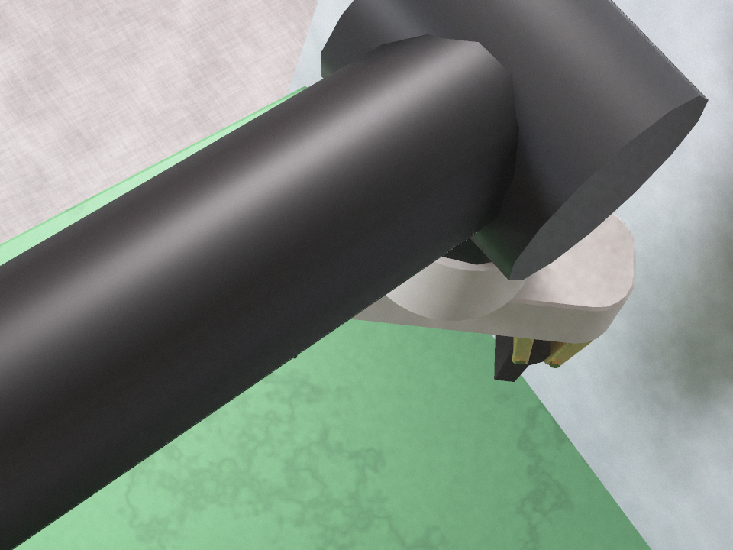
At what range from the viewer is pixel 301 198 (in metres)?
0.62

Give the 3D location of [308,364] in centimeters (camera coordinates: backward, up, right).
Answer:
(-112.0, -4.7, -3.0)

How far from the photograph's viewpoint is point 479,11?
2.248 feet

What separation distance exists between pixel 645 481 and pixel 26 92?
1.11m

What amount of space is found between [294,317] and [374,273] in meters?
0.04

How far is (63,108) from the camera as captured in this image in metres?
2.05

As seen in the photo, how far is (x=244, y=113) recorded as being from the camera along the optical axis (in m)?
2.09

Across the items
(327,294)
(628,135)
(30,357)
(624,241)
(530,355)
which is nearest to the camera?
(30,357)

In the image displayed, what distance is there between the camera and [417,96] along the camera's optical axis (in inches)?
26.06

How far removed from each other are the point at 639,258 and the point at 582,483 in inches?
7.09

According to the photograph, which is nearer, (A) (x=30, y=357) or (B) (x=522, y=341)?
(A) (x=30, y=357)

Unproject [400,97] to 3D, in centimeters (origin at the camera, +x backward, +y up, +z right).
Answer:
(-65.9, 5.5, 1.1)

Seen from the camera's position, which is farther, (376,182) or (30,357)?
(376,182)

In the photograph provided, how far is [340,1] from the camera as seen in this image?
1112 mm

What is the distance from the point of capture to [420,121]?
657 millimetres

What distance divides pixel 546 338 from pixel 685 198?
114 mm

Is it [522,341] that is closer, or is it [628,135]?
[628,135]

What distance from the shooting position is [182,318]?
59.3 centimetres

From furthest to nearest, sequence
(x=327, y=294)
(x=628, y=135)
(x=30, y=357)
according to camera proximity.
(x=628, y=135), (x=327, y=294), (x=30, y=357)

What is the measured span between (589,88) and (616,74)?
0.036 ft

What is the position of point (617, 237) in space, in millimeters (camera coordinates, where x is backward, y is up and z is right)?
(-848, 15, 100)

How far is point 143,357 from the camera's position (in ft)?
1.91

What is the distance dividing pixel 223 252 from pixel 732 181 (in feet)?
1.16
